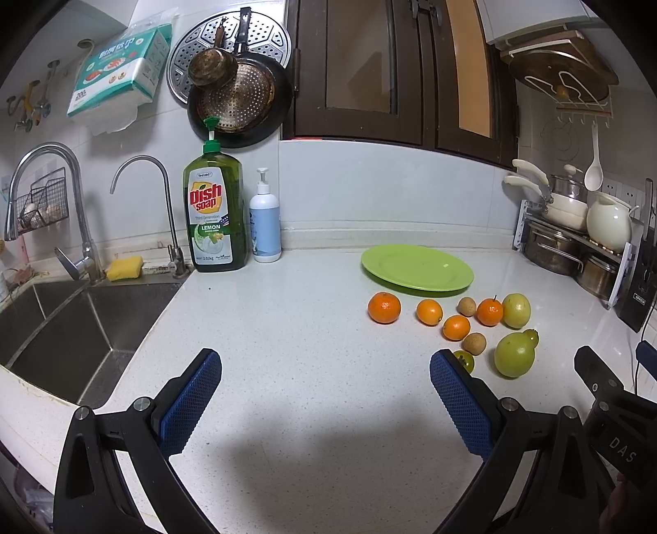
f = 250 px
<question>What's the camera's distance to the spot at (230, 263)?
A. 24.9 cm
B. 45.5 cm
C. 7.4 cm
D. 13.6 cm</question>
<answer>B</answer>
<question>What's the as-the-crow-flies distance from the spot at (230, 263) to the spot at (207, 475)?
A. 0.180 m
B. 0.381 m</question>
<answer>B</answer>
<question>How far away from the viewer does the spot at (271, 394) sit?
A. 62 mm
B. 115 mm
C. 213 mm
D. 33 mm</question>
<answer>C</answer>
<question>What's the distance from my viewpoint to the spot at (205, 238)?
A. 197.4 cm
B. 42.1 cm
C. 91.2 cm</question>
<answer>B</answer>
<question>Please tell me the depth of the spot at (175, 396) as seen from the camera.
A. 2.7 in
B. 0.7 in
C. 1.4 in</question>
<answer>A</answer>
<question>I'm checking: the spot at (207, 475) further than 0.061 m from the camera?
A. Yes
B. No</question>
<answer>A</answer>
